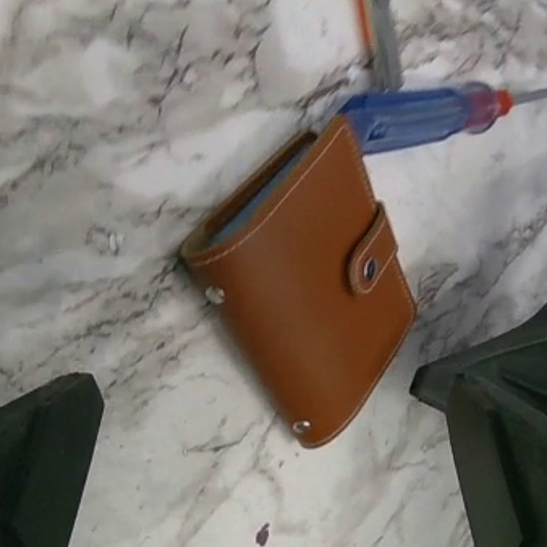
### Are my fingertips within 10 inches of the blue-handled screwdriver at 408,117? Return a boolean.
true

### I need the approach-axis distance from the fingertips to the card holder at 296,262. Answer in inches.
2.6 inches.

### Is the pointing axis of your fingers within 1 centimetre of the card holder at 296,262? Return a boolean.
false

